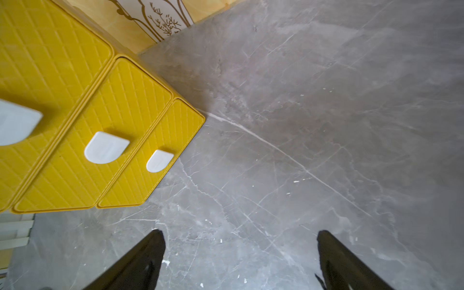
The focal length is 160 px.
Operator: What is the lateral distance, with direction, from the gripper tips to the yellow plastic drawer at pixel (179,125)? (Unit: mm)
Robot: Left by 88 mm.
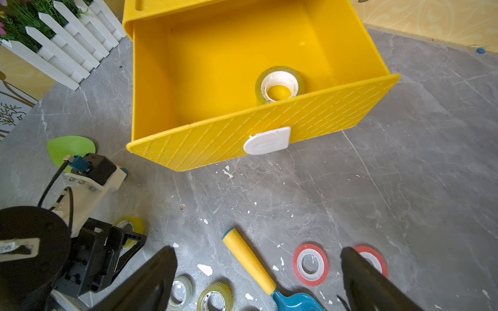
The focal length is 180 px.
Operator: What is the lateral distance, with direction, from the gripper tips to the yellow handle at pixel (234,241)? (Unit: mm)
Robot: Left by 32 mm.
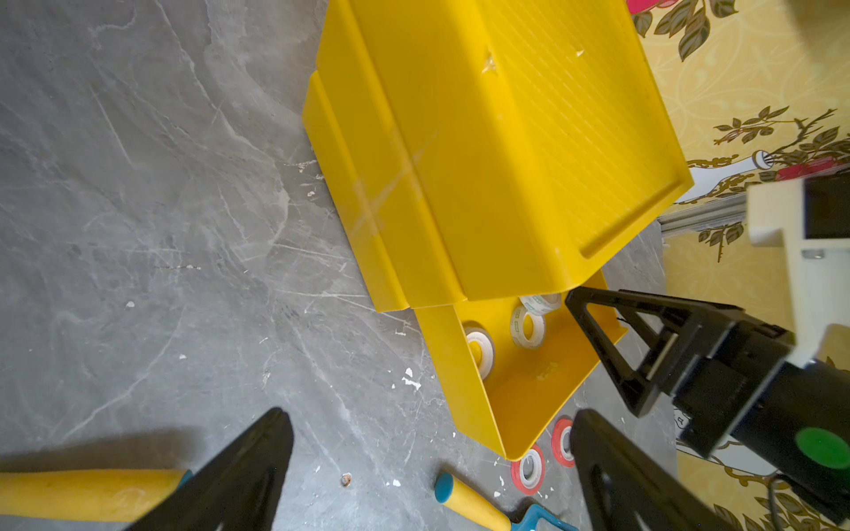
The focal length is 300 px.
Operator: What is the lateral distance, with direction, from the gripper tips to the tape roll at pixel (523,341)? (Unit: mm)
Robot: Right by 98 mm.
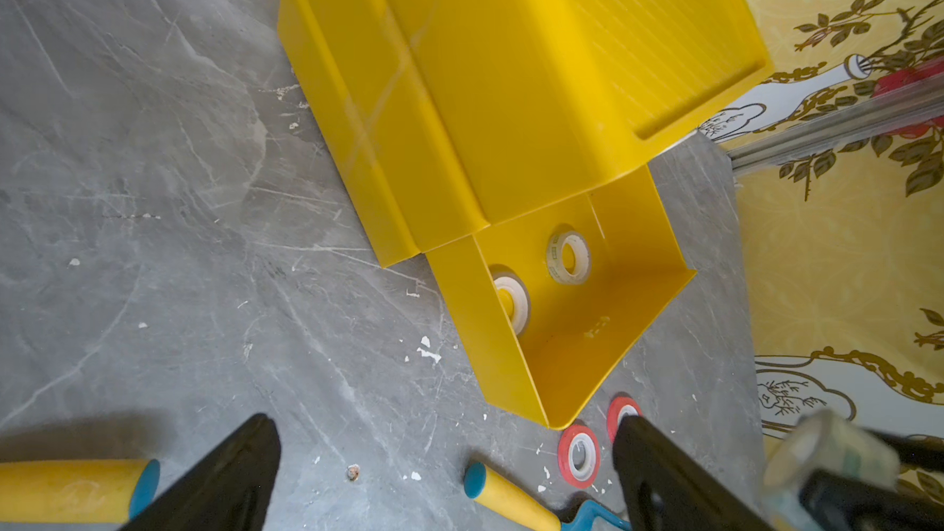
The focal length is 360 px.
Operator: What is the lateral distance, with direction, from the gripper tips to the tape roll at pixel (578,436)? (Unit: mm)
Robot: Right by 141 mm.
